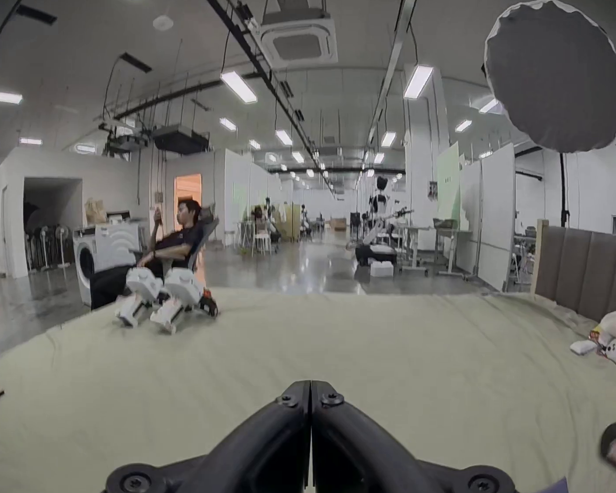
Question: Of the two, the surface at (427, 164) and the surface at (299, 400), which is closest to the camera?
Answer: surface at (299, 400)

Question: I'd like the distance from the camera to the surface at (188, 188). In meters, please. Roughly is fine. Number only.
Answer: 6.7

Question: Give the depth of the surface at (461, 237) relative to the camera. In meters, please. Roughly is fine. Number only.
Answer: 3.6

Question: I want to know how far the surface at (279, 170) is from the camera. In meters, please. Roughly is fine. Number only.
Answer: 7.3

